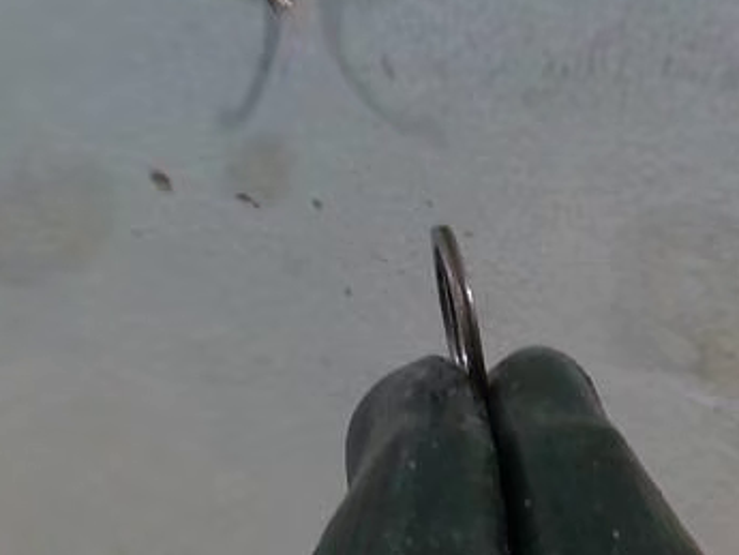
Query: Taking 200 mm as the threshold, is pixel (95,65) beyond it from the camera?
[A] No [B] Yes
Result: [B] Yes
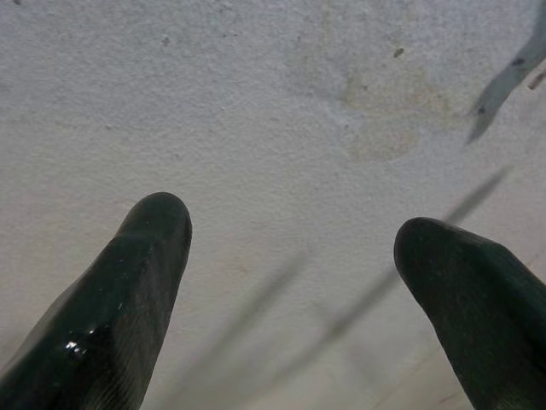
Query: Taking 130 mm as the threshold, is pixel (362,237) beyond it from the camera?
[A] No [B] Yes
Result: [B] Yes
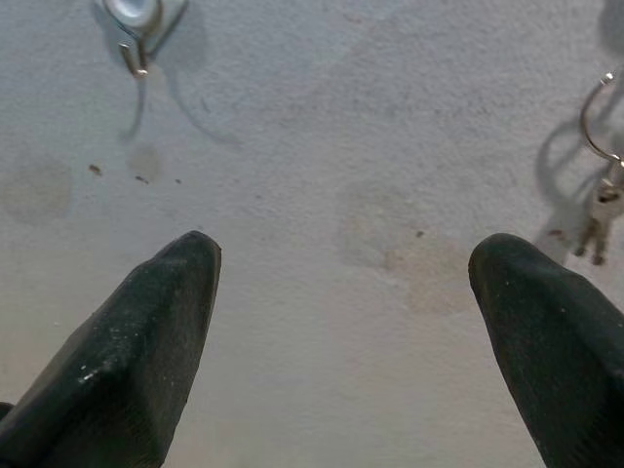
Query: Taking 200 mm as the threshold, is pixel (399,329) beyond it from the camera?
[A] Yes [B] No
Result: [A] Yes
